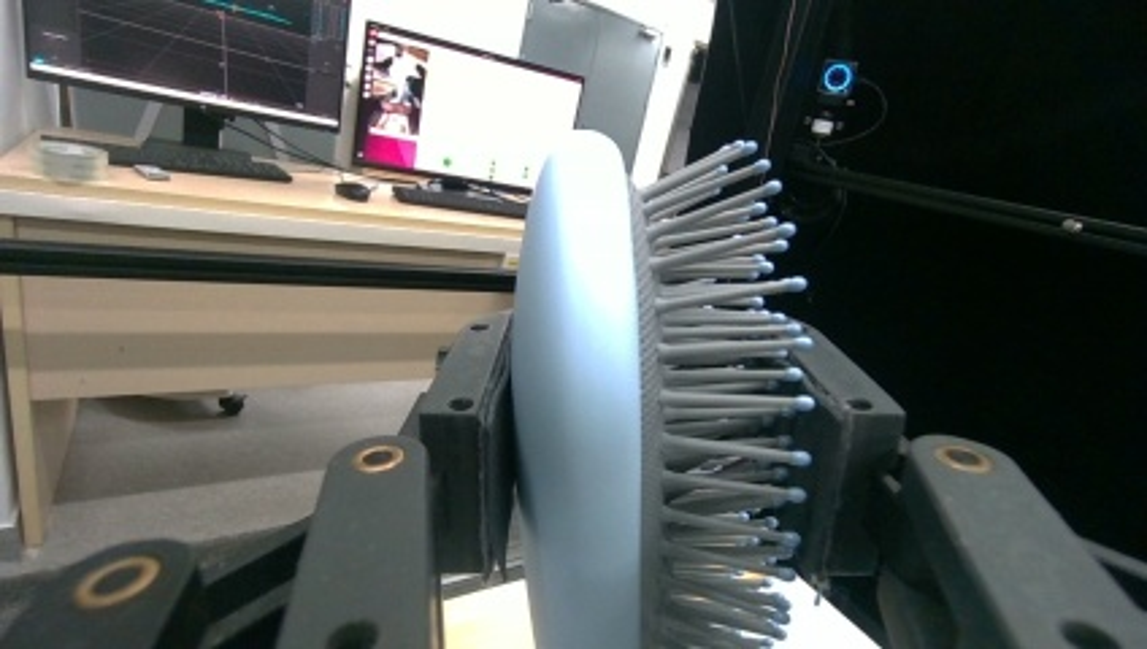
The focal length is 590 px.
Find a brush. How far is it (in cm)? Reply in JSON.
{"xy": [656, 374], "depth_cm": 8.3}
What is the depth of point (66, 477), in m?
1.355
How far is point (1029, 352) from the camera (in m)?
1.030
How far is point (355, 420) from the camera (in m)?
1.841
